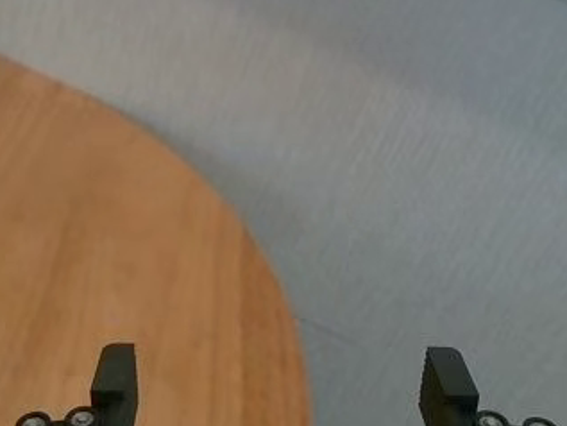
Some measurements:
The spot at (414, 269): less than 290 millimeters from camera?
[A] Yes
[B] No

[B] No

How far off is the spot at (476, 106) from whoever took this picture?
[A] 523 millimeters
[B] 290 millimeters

[A] 523 millimeters

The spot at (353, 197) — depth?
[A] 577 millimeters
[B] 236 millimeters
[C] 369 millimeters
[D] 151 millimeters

[A] 577 millimeters

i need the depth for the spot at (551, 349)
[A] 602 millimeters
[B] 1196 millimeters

[A] 602 millimeters

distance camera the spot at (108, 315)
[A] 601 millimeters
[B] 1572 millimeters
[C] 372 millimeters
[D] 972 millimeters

[C] 372 millimeters

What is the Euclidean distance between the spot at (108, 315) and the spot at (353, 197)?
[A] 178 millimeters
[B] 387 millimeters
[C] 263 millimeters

[C] 263 millimeters

